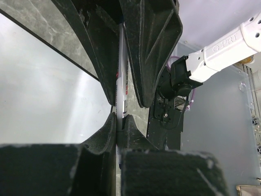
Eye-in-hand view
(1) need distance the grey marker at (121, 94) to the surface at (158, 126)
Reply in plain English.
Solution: They're about 364 mm apart.
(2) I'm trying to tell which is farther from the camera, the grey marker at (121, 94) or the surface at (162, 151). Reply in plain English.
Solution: The grey marker at (121, 94) is the farther one.
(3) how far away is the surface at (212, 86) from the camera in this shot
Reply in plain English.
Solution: Somewhere near 648 mm.
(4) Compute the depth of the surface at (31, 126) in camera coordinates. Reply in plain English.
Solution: Around 237 mm.
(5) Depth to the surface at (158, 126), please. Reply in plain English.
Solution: Its depth is about 474 mm.
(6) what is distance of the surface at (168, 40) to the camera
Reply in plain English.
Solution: Somewhere near 139 mm.
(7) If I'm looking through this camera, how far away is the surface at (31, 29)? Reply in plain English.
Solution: 417 mm.
